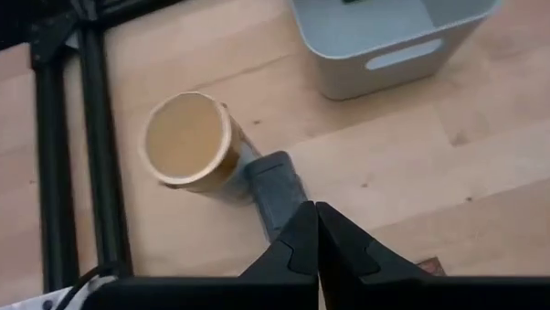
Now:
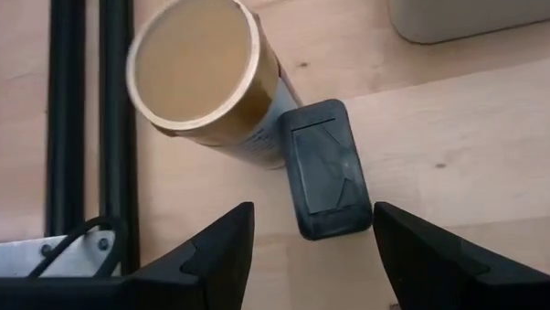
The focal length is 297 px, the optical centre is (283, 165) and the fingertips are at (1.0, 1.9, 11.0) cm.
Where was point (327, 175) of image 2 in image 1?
[283, 202]
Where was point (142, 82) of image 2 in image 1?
[153, 154]
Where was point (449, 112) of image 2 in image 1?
[363, 147]
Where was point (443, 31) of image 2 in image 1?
[350, 93]
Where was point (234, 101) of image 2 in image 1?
[217, 162]
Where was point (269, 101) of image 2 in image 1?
[237, 158]
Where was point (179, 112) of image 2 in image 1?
[180, 172]
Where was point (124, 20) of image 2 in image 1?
[105, 103]
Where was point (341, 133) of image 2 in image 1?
[287, 173]
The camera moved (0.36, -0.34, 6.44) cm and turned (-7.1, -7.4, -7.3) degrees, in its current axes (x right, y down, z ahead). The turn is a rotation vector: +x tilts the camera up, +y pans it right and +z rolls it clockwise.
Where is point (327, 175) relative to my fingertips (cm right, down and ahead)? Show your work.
Match in image 1: (283, 202)
Lens distortion: small
Without the rotation = (283, 202) rotated by (7.1, 7.4, 7.3) degrees = (319, 167)
Shift in x = 319 - 327 = -8 px, too small to triangulate
Depth ≈ 12.3 cm
Right of the camera = (x - centre x) · depth / focal length = (327 - 283) · 12.3 / 297 = 1.8 cm
Down from the camera = (y - centre y) · depth / focal length = (175 - 165) · 12.3 / 297 = 0.4 cm
Offset = (right, down, depth) - fingertips = (1.8, 0.4, 12.3) - (1.0, 1.9, 11.0) = (0.8, -1.5, 1.3) cm
Between the fingers? no
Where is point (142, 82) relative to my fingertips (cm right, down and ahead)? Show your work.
Match in image 1: (153, 154)
Lens distortion: small
Without the rotation = (153, 154) rotated by (7.1, 7.4, 7.3) degrees = (199, 105)
Shift in x = 199 - 142 = 57 px
Pixels from centre = 199 - 283 = -84 px
Depth = (focal length · move right - pixels from centre · move ahead) / shift = (297 · 0.36 - (-84) · 6.44) / 57 = (106.92 - (-540.96)) / 57 = 647.88 / 57 = 11.4 cm
Right of the camera = (x - centre x) · depth / focal length = (142 - 283) · 11.4 / 297 = -5.4 cm
Down from the camera = (y - centre y) · depth / focal length = (82 - 165) · 11.4 / 297 = -3.2 cm
Offset = (right, down, depth) - fingertips = (-5.4, -3.2, 11.4) - (1.0, 1.9, 11.0) = (-6.4, -5.1, 0.4) cm
Between the fingers? no
